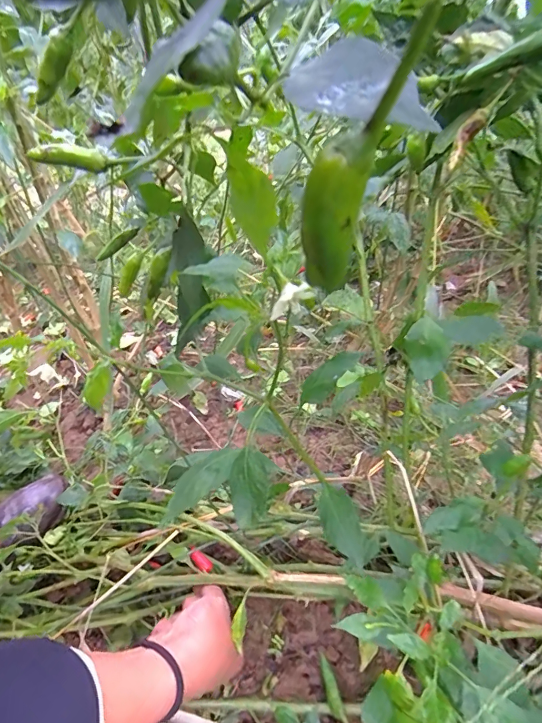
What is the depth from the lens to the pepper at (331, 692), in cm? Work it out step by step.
Edges: (320, 653), (341, 722)
Physical span parallel to the image plane ≈ 5.7 cm
Span in pixels = √((341 − 320)² + (722 − 653)²) = 72 px
Focal length ≈ 420 px
Depth = focal length × physical span / span in pixels = 420 × 5.7 / 72 = 33.2 cm
